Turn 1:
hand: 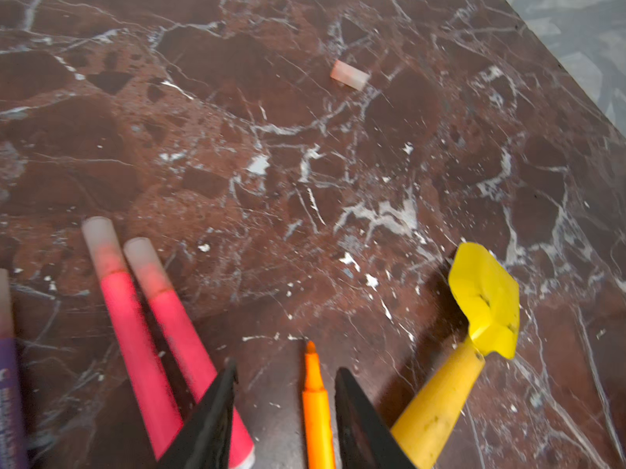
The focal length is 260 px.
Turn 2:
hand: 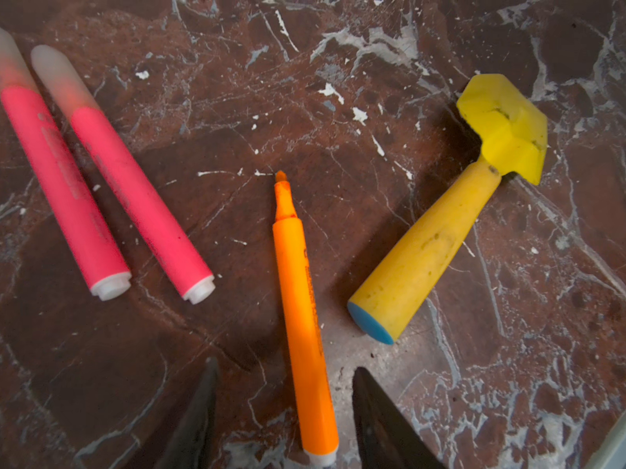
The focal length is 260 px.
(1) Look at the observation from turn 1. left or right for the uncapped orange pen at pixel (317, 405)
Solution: right
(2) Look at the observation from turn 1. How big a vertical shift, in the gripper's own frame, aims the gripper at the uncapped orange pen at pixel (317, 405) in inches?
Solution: down 2.5
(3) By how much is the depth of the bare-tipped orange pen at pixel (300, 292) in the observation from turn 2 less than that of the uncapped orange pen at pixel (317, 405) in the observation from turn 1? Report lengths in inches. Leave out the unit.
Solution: 1.3
